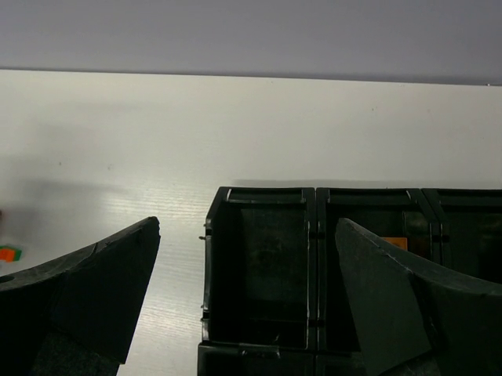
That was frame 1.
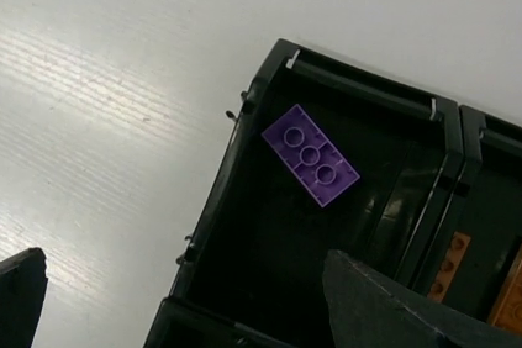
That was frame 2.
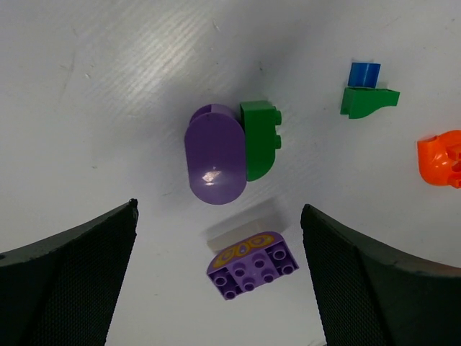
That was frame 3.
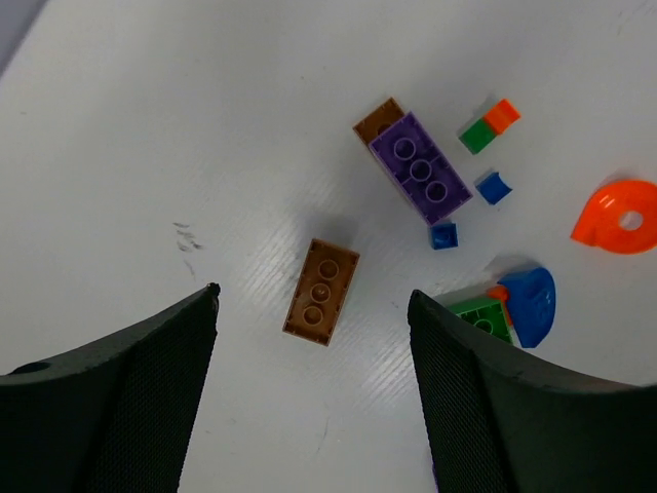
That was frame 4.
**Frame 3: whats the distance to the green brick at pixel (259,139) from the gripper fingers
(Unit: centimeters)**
I estimate 5.4cm.

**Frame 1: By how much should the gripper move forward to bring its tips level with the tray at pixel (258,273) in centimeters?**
8.8cm or so.

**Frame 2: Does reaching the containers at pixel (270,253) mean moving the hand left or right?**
Right.

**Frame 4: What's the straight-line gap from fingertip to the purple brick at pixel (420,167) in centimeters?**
Estimated at 13.2cm.

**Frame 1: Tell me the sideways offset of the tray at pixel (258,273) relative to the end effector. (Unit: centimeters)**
Close to 0.6cm to the right.

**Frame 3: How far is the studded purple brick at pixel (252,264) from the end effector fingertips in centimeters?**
The gap is 7.6cm.

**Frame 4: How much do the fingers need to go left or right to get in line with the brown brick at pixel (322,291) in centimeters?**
0.2cm to the right, roughly.

